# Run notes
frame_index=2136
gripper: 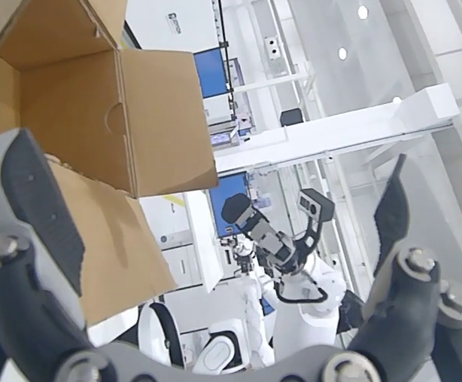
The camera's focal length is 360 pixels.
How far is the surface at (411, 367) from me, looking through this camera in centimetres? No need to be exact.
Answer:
7 centimeters
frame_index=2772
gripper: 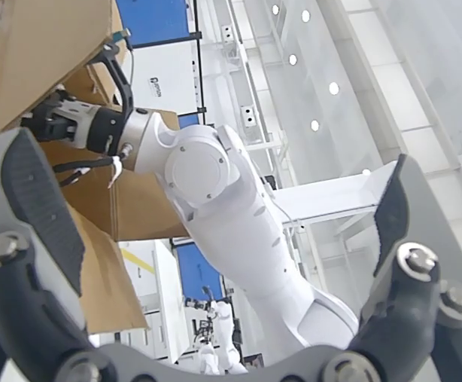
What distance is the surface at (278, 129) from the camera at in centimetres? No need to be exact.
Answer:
695 centimeters
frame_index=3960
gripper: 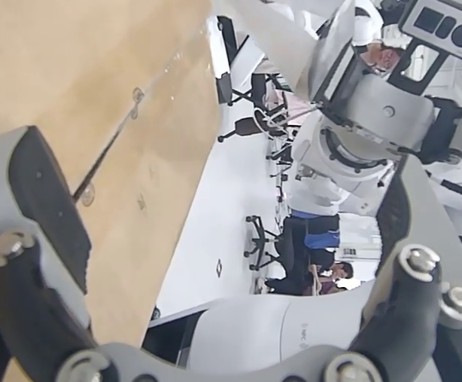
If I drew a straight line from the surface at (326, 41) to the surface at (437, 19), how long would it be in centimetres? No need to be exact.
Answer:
13 centimeters
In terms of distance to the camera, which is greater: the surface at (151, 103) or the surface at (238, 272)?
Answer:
The surface at (238, 272)
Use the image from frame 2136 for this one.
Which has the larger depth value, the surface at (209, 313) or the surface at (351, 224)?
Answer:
The surface at (351, 224)
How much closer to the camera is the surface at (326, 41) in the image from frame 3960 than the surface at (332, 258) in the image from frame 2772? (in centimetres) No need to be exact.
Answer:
676 centimeters
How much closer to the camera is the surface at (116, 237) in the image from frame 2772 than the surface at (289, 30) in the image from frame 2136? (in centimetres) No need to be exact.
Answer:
608 centimeters
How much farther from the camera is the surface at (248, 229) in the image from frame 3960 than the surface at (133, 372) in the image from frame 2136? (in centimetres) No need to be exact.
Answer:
428 centimeters
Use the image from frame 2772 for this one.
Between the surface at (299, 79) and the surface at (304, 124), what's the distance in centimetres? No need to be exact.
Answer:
90 centimeters
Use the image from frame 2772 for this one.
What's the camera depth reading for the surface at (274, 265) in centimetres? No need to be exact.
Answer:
44 centimeters
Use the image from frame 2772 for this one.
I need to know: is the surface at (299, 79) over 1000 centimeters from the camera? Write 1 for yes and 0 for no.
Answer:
0
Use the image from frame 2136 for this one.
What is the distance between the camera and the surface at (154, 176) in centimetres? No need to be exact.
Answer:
49 centimeters
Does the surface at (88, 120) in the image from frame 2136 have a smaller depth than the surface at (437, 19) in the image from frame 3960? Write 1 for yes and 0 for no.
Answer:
0
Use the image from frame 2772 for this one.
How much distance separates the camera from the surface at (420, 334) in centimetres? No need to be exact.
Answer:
7 centimeters
